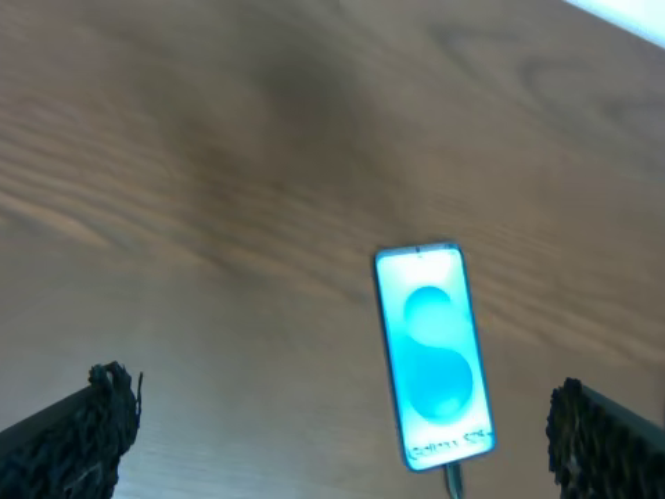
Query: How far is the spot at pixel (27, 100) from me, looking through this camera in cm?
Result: 28.9
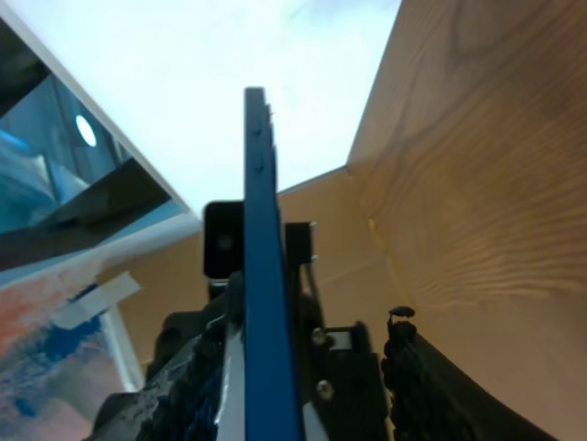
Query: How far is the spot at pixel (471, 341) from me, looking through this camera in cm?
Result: 62.6
